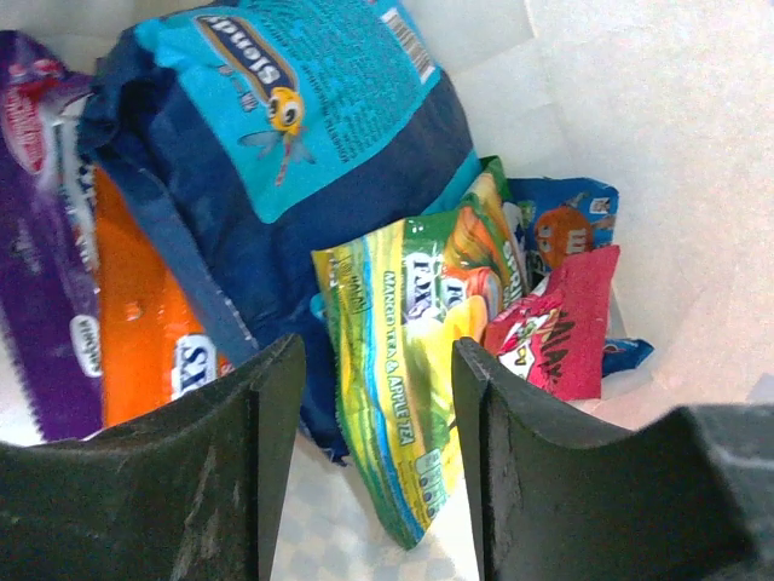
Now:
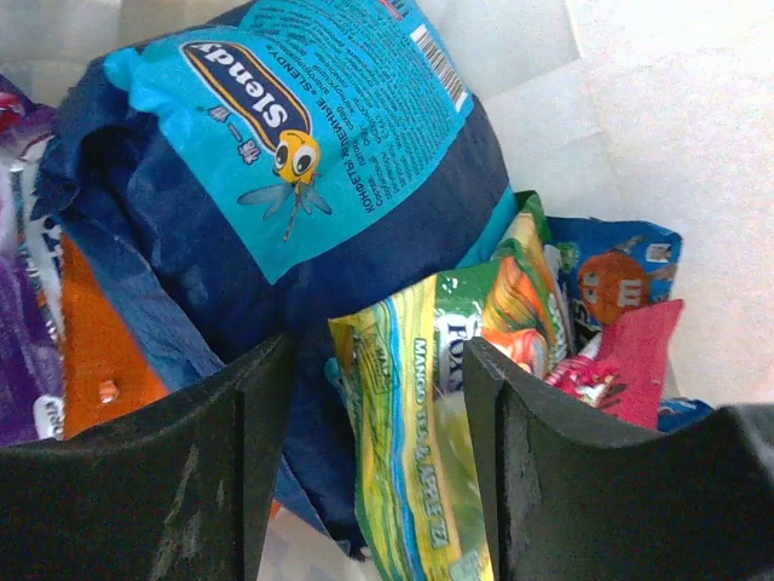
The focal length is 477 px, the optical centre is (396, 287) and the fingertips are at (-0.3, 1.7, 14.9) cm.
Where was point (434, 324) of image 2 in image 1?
[402, 261]
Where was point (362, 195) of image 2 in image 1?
[339, 148]
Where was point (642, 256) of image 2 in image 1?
[587, 208]
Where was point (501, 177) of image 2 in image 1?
[465, 141]
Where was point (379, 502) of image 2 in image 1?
[356, 409]
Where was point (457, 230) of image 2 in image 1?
[423, 183]
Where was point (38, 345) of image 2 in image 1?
[74, 271]
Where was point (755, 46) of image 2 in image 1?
[670, 27]
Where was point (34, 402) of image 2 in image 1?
[70, 320]
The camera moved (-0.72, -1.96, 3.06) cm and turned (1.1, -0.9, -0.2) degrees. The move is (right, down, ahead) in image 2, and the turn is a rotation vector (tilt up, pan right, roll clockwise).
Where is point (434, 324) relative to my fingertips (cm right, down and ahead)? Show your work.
Match in image 1: (402, 261)
Lens distortion: small
With the camera's turn undone = (402, 261) rotated by (-1.1, 0.9, 0.2) degrees = (410, 270)
Shift in y = 270 - 324 = -54 px
Pixels from centre = 270 - 287 = -17 px
Depth = (focal length · move down - pixels from centre · move ahead) / shift = (477 · (-1.96) - (-17) · 3.06) / (-54) = (-934.92 - (-52.02)) / (-54) = -882.9 / (-54) = 16.3 cm
Right of the camera = (x - centre x) · depth / focal length = (434 - 396) · 16.3 / 477 = 1.3 cm
Down from the camera = (y - centre y) · depth / focal length = (324 - 287) · 16.3 / 477 = 1.3 cm
Offset = (right, down, depth) - fingertips = (1.3, 1.3, 16.3) - (-0.3, 1.7, 14.9) = (1.6, -0.4, 1.4) cm
Between the fingers? maybe
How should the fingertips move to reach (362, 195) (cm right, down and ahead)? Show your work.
Match in image 1: (339, 148)
Lens distortion: small
With the camera's turn undone = (339, 148) rotated by (-1.1, 0.9, 0.2) degrees = (347, 158)
Shift in y = 158 - 195 = -37 px
Pixels from centre = 158 - 287 = -129 px
Depth = (focal length · move down - pixels from centre · move ahead) / shift = (477 · (-1.96) - (-129) · 3.06) / (-37) = (-934.92 - (-394.74)) / (-37) = -540.18 / (-37) = 14.6 cm
Right of the camera = (x - centre x) · depth / focal length = (362 - 396) · 14.6 / 477 = -1.0 cm
Down from the camera = (y - centre y) · depth / focal length = (195 - 287) · 14.6 / 477 = -2.8 cm
Offset = (right, down, depth) - fingertips = (-1.0, -2.8, 14.6) - (-0.3, 1.7, 14.9) = (-0.7, -4.5, -0.3) cm
Between the fingers? no
